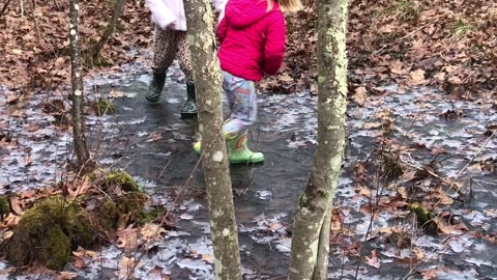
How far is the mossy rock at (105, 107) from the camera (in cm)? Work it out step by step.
Edge pixels: (92, 106), (115, 106)
Physical span ≈ 26.3 cm
Apparent span = 115 - 92 = 23 px
Focal length ≈ 560 px
Distance from the camera = focal length × physical span / apparent span = 560 × 26.3 / 23 = 640.3 cm
